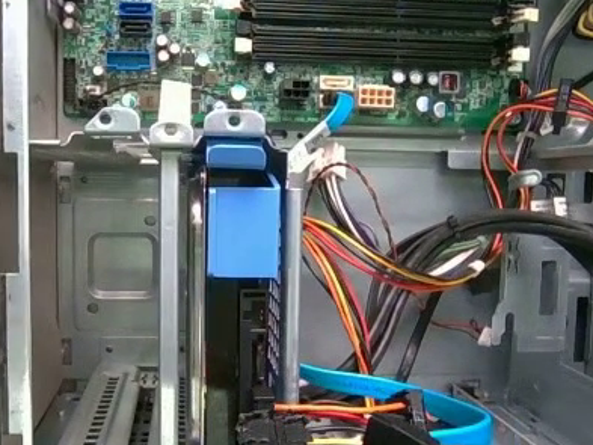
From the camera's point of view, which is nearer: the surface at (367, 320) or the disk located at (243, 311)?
the disk located at (243, 311)
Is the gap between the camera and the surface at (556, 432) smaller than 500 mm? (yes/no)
yes
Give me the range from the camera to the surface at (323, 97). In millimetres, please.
309 mm
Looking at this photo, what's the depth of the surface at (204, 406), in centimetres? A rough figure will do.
18 cm
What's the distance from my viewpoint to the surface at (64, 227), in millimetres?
309 mm
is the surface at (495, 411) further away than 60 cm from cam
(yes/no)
no
